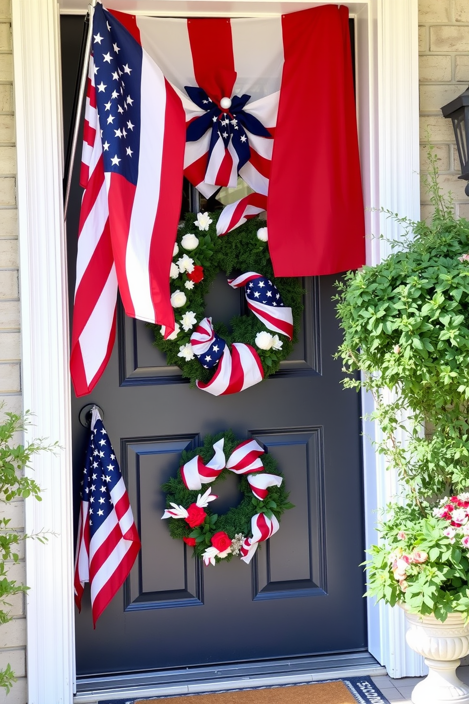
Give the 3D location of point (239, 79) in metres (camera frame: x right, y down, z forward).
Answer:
(0.02, -0.98, 2.64)

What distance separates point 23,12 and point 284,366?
4.93 ft

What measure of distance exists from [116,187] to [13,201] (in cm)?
40

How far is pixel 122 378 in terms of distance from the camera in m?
2.70

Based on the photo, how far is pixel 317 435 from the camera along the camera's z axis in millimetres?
2820

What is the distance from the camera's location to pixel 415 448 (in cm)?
234

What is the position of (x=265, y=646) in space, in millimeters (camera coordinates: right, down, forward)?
(117, 1113, 2771)

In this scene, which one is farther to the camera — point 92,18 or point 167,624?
point 167,624

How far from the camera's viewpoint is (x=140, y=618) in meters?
2.70

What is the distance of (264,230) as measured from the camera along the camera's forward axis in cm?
267

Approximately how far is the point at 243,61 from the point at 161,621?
206 cm

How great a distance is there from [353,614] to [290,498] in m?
0.51

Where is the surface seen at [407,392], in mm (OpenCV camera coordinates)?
(517, 122, 2189)

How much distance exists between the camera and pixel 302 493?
281 centimetres

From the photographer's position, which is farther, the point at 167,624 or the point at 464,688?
the point at 167,624

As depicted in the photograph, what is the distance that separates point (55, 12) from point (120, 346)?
1138 millimetres

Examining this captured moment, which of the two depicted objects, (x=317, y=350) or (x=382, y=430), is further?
(x=317, y=350)

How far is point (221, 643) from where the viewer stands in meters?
2.75

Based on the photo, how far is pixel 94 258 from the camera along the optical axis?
2.39 meters

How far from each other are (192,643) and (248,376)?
40.2 inches

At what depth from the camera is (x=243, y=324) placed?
2709mm
